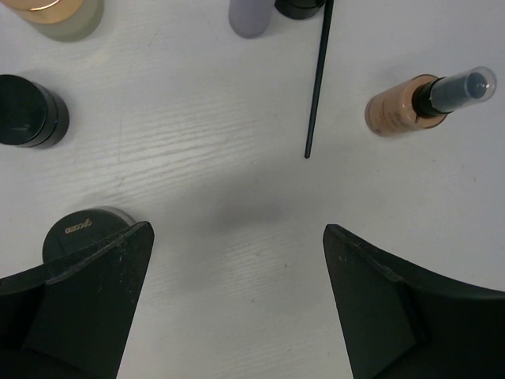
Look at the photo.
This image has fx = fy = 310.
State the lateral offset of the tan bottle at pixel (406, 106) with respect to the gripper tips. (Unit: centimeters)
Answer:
10.9 cm to the right
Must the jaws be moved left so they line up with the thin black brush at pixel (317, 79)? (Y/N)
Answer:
N
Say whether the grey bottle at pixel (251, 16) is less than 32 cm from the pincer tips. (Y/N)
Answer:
Y
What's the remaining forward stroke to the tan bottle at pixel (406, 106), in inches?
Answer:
3.6 in
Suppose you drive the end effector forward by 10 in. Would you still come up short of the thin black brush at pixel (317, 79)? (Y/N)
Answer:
N
